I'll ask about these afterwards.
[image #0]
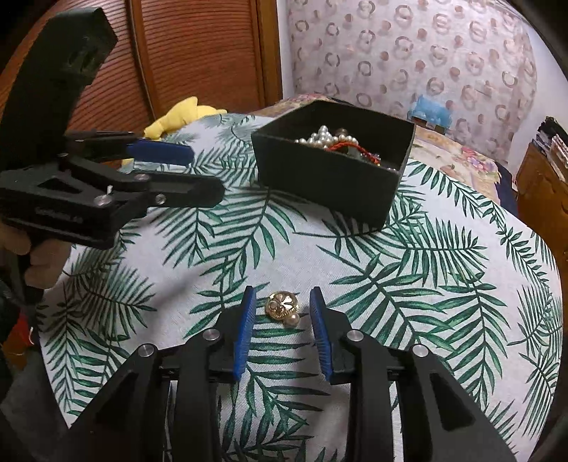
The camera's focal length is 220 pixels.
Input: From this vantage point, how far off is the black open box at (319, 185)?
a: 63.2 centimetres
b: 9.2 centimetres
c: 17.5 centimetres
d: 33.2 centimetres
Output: c
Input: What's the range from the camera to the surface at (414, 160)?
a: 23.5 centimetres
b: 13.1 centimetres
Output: a
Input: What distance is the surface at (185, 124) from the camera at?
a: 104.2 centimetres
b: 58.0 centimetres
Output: b
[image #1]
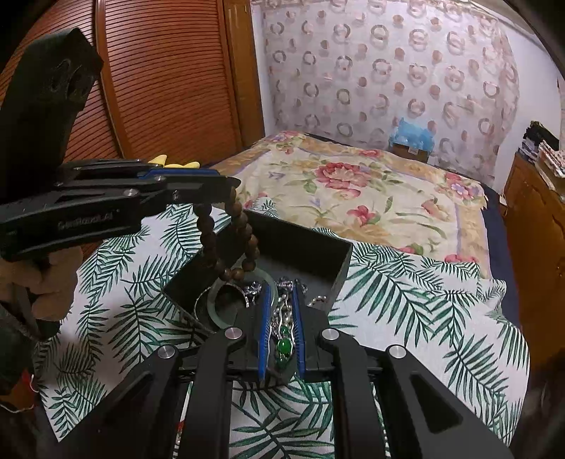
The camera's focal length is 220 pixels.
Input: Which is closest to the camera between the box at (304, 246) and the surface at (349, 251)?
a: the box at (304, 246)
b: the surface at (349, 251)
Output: b
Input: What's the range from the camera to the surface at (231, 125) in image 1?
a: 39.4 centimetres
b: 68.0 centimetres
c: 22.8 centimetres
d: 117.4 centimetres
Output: d
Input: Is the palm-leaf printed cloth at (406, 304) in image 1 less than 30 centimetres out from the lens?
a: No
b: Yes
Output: b
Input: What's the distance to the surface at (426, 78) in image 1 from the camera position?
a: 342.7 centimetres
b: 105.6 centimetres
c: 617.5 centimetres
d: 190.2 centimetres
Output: b
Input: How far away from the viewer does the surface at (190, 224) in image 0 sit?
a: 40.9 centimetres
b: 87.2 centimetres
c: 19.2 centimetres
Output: c
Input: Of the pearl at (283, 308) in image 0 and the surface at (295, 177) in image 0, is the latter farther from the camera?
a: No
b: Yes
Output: b
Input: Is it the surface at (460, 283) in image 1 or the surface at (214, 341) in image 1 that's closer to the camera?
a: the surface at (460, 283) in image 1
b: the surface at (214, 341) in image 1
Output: b
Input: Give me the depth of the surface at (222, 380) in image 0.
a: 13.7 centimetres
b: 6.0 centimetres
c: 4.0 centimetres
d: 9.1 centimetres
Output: b
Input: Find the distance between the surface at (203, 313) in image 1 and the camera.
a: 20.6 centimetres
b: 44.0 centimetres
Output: a
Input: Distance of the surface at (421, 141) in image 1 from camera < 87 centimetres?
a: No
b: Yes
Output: a
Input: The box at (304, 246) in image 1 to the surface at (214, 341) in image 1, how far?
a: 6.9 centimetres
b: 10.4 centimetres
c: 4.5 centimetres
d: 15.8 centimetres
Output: d
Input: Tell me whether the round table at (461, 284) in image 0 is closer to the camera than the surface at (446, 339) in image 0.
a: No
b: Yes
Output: a
